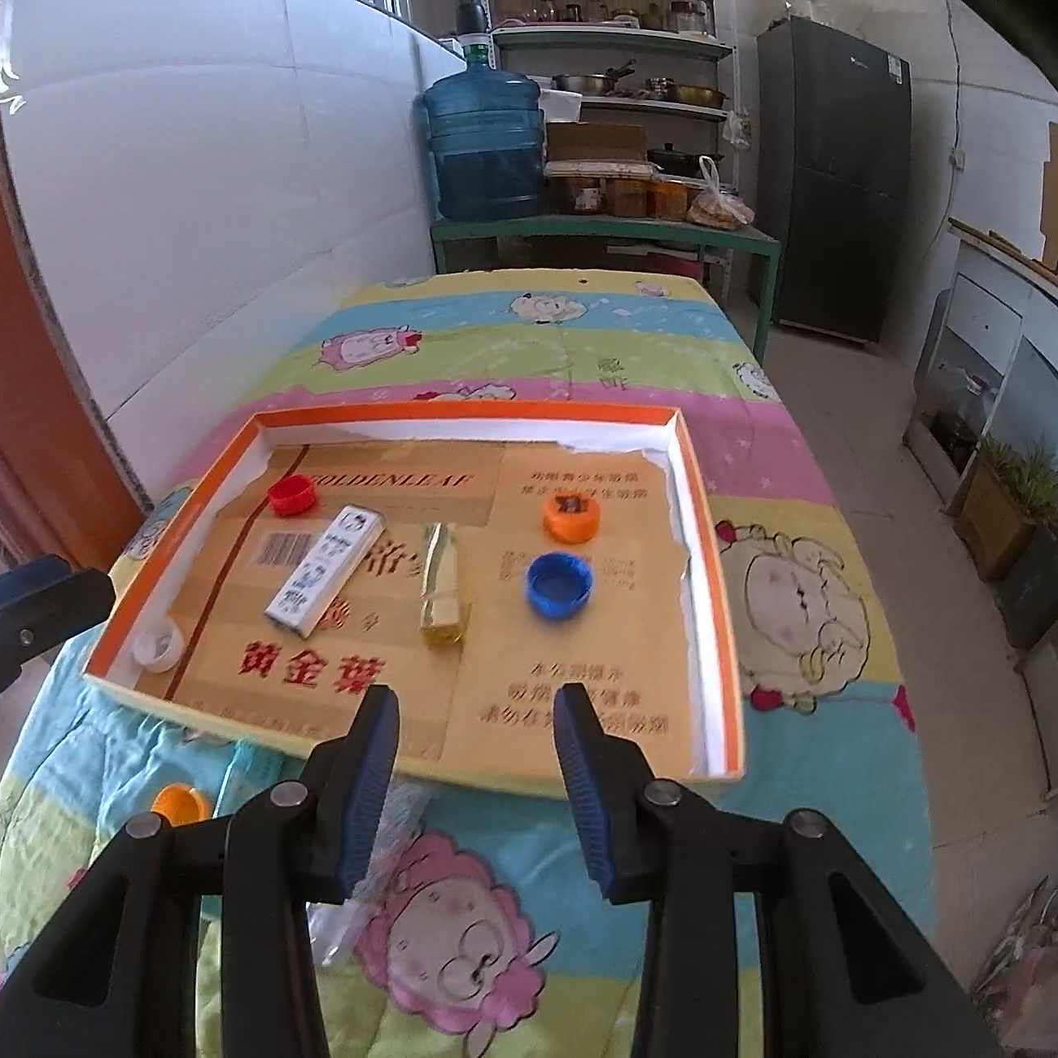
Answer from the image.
line length the blue cap @ (559,582) to the orange bottle cap @ (573,516) (cm) = 3.8
the orange bottle cap @ (573,516) - width (cm) = 3.0
depth at the orange bottle cap @ (573,516) (cm) = 25.1
width across the blue cap @ (559,582) (cm) = 3.1
